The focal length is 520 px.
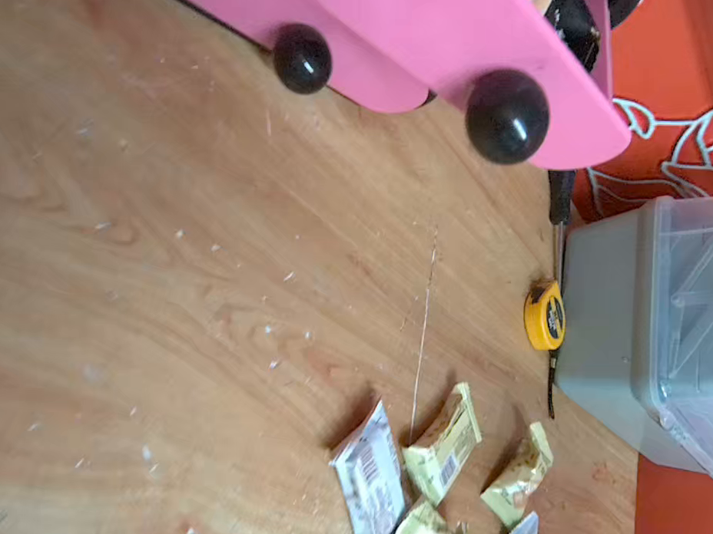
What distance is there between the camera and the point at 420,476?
0.341 m

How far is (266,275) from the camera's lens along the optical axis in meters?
0.289

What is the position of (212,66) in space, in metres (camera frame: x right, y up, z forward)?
(-0.070, 0.094, 0.284)

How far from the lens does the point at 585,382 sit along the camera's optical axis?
493mm

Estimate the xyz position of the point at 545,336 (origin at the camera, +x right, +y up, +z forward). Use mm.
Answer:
(190, -65, 490)

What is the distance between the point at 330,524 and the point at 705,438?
44.1cm

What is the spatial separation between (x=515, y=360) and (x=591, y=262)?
0.145m

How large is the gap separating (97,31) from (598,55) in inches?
8.71

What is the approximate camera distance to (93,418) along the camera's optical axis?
21.9 centimetres

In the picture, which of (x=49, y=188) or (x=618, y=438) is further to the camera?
(x=618, y=438)

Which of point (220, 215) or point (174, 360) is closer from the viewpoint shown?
point (174, 360)

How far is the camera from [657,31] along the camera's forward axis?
0.437m

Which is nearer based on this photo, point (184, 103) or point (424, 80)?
point (424, 80)

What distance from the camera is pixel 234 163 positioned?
0.937 ft

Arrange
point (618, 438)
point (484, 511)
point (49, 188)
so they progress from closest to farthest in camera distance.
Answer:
point (49, 188)
point (484, 511)
point (618, 438)

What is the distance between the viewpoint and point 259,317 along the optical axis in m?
0.282

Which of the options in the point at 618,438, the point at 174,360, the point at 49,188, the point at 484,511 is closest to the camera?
the point at 49,188

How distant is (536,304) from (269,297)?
304 millimetres

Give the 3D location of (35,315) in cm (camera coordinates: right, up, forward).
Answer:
(-11.9, -1.9, 21.2)

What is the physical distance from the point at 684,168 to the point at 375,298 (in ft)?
1.392

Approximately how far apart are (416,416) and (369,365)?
59 mm

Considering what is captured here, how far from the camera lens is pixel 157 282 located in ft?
0.808

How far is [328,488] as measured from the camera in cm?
29.7
